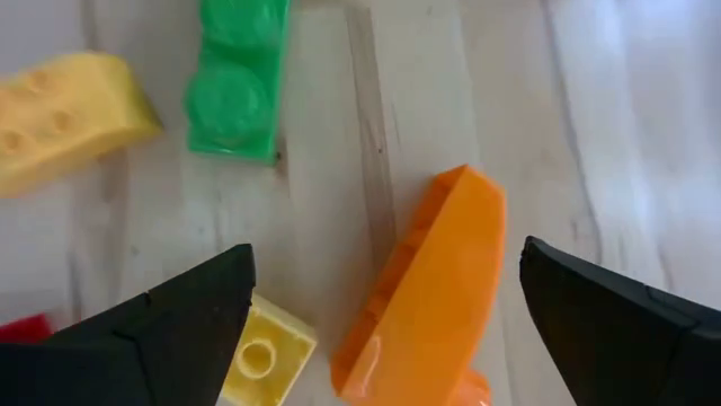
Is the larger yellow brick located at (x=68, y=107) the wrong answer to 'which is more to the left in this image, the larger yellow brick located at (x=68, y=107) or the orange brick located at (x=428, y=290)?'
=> no
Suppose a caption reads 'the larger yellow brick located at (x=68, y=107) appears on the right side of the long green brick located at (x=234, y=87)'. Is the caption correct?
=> no
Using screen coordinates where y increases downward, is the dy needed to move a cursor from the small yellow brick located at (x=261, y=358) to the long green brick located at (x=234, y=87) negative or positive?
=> negative
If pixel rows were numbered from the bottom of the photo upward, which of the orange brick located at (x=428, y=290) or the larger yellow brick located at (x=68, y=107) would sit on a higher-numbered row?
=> the larger yellow brick
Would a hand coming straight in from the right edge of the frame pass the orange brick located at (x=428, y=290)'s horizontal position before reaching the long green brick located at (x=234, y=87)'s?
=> yes
